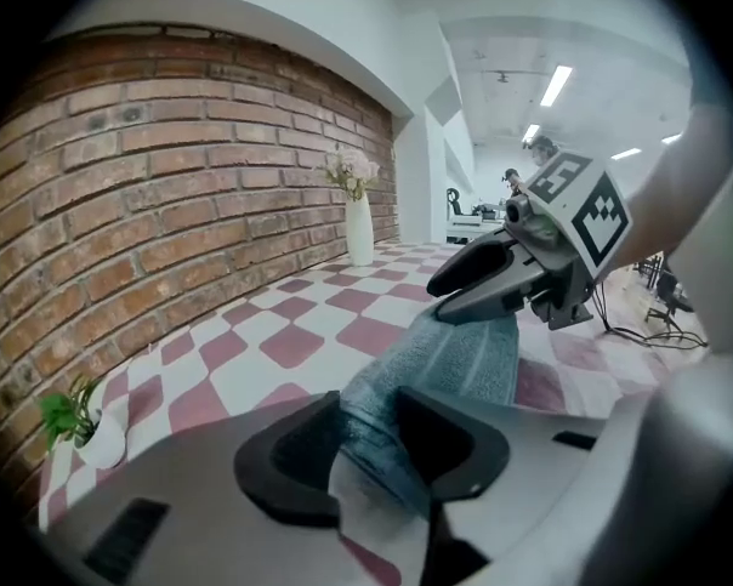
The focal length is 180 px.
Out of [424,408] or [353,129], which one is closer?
[424,408]

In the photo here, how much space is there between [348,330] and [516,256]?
0.691ft

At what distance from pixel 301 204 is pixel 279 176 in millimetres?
101

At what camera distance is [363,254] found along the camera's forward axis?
1.655 feet

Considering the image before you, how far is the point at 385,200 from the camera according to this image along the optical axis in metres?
0.878

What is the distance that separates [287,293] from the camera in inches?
15.31

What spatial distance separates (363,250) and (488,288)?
395mm

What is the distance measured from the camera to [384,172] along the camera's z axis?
2.725ft

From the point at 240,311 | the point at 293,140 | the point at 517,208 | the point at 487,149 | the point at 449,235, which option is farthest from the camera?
the point at 487,149

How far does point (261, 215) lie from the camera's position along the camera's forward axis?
400mm

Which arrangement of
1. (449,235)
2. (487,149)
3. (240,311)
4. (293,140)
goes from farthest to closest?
(487,149) → (449,235) → (293,140) → (240,311)

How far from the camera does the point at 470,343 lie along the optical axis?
4.80 inches

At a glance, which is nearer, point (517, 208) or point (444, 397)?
point (444, 397)

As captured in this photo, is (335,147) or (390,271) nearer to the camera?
(390,271)

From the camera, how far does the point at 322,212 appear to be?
56.4cm

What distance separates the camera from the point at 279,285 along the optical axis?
0.436m

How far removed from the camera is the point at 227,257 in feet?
1.151

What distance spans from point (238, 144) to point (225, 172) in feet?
0.258

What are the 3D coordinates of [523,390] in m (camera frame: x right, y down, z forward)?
(0.147, 0.090, 0.127)

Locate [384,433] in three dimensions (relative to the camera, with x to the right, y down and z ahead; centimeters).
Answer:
(1.0, 7.8, 8.5)

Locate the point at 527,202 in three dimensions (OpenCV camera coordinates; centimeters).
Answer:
(14.3, -8.2, 12.3)

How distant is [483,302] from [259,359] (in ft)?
0.831

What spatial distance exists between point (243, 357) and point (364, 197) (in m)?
0.445
